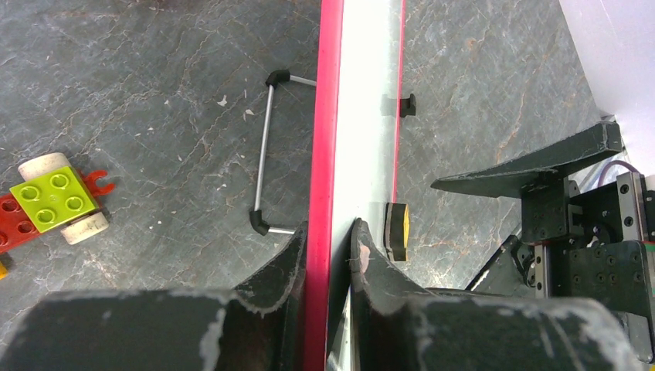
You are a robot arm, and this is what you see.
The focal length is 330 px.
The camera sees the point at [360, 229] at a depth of 0.122 metres.
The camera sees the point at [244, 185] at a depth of 0.309 metres.
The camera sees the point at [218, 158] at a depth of 0.298 metres.
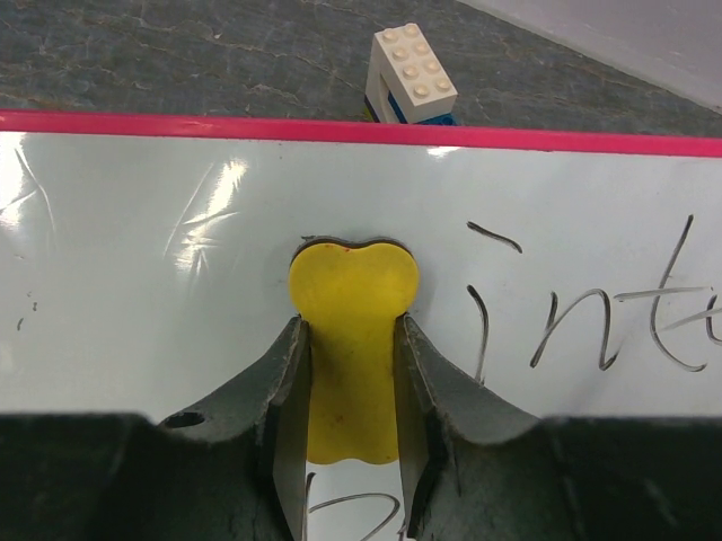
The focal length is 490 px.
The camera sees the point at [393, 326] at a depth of 0.140 metres.
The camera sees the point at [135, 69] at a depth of 0.389 metres.
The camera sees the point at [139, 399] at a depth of 0.164 metres.
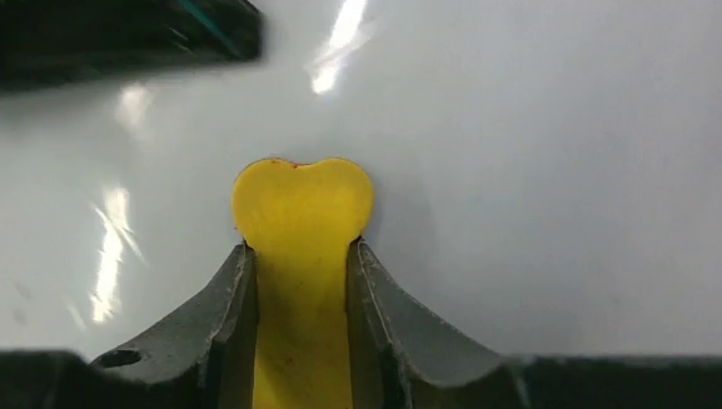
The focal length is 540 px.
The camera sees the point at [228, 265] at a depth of 0.121 metres.
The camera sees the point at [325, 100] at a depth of 0.156 metres.
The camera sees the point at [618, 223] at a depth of 0.170 metres.
